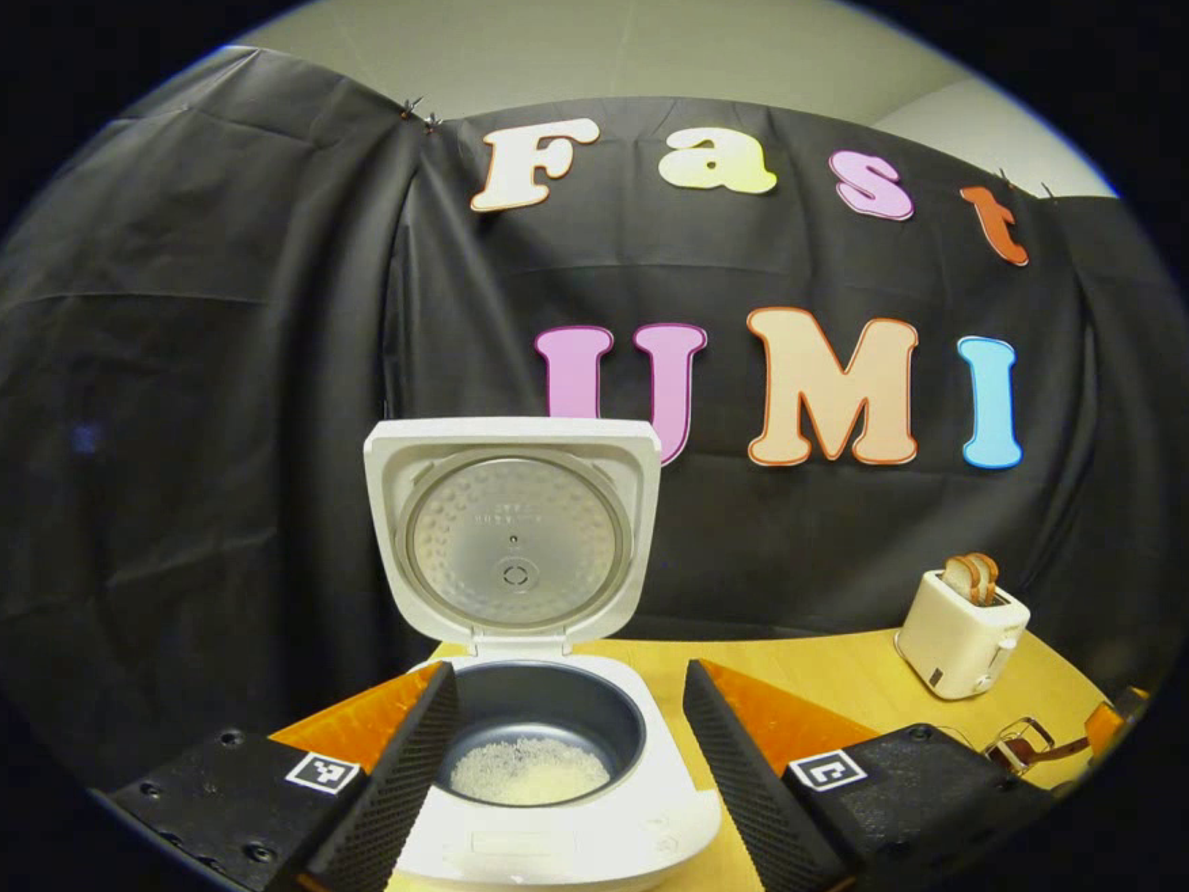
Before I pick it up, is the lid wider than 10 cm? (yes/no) Yes.
